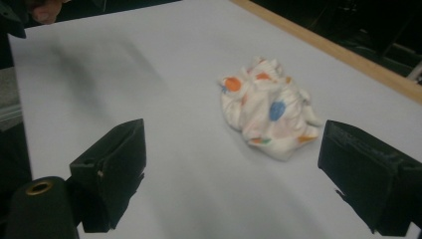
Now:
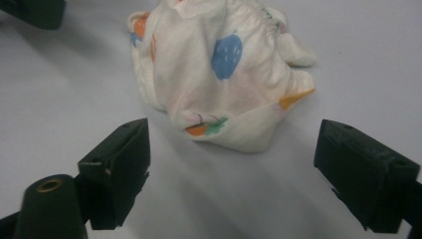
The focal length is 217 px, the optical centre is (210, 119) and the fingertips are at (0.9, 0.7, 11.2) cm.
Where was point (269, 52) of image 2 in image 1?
[297, 113]
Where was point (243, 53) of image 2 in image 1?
[285, 111]
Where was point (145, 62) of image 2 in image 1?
[236, 104]
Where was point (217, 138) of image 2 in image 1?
[265, 146]
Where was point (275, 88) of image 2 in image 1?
[297, 131]
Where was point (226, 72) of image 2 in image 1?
[274, 117]
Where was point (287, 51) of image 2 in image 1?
[307, 115]
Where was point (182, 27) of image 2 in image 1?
[260, 93]
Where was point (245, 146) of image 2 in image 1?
[277, 155]
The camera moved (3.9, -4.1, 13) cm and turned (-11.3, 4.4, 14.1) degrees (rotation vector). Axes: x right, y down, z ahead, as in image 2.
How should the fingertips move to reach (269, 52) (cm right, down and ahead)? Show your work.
Same point in image 1: (297, 113)
Lens distortion: small
Without the rotation = (297, 113) rotated by (11.3, -4.4, -14.1) degrees = (272, 51)
Shift in x = 272 - 269 = 3 px, too small to triangulate
Depth ≈ 12.5 cm
Right of the camera = (x - centre x) · depth / focal length = (269 - 210) · 12.5 / 217 = 3.4 cm
Down from the camera = (y - centre y) · depth / focal length = (52 - 119) · 12.5 / 217 = -3.9 cm
From the fingertips = (right, down, depth) - fingertips = (3.4, -3.9, 12.5) - (0.9, 0.7, 11.2) = (2.5, -4.6, 1.3) cm
Between the fingers? no
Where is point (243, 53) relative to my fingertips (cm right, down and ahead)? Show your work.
Same point in image 1: (285, 111)
Lens distortion: small
Without the rotation = (285, 111) rotated by (11.3, -4.4, -14.1) degrees = (260, 52)
Shift in x = 260 - 243 = 17 px
Pixels from centre = 260 - 210 = 50 px
Depth = (focal length · move right - pixels from centre · move ahead) / shift = (217 · 3.9 - 50 · 13) / 17 = (846.3 - 650) / 17 = 196.3 / 17 = 11.5 cm
Right of the camera = (x - centre x) · depth / focal length = (243 - 210) · 11.5 / 217 = 1.7 cm
Down from the camera = (y - centre y) · depth / focal length = (53 - 119) · 11.5 / 217 = -3.5 cm
From the fingertips = (right, down, depth) - fingertips = (1.7, -3.5, 11.5) - (0.9, 0.7, 11.2) = (0.8, -4.2, 0.3) cm
Between the fingers? no
